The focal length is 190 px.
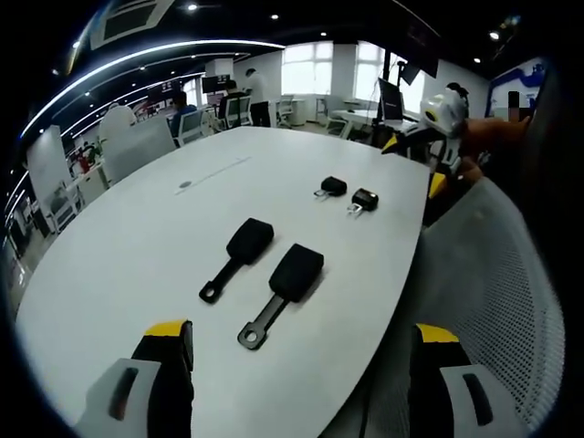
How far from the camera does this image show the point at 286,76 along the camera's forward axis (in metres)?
3.899

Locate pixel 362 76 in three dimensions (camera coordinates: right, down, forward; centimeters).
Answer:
(144.1, -363.9, 324.3)

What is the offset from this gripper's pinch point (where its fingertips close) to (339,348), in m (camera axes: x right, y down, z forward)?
(0.042, 0.077, 0.079)

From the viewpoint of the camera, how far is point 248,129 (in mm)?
1009

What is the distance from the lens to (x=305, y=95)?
4.005m

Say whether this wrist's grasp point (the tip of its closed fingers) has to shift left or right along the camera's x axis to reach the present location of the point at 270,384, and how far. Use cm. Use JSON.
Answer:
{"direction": "left", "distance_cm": 3.6}

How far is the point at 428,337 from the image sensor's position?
0.073 meters

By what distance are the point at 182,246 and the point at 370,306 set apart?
328 millimetres

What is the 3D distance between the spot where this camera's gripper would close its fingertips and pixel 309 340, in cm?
11.2

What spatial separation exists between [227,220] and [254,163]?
0.287 m

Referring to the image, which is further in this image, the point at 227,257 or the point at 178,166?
the point at 178,166

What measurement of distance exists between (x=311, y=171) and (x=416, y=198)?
11.81 inches

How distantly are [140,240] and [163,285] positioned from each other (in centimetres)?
16.2

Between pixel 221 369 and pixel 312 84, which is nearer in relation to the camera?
pixel 221 369

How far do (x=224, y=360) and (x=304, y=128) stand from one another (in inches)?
178.83

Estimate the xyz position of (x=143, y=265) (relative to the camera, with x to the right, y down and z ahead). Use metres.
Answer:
(-0.293, 0.061, 0.271)

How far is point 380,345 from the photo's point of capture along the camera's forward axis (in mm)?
210

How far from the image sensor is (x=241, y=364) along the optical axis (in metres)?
0.177

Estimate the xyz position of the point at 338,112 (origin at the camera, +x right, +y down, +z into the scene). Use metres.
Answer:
(0.503, -1.578, 2.164)

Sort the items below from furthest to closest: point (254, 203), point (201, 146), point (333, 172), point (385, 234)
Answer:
point (201, 146) → point (333, 172) → point (254, 203) → point (385, 234)

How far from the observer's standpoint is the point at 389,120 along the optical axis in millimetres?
782

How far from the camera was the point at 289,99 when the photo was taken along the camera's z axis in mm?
3769

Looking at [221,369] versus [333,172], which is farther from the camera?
[333,172]

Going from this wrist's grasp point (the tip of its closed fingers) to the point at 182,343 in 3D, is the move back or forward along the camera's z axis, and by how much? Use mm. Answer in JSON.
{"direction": "back", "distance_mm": 46}

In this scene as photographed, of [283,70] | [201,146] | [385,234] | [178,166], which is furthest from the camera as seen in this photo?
[283,70]

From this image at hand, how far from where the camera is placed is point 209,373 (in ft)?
0.532

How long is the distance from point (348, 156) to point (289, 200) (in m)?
0.352
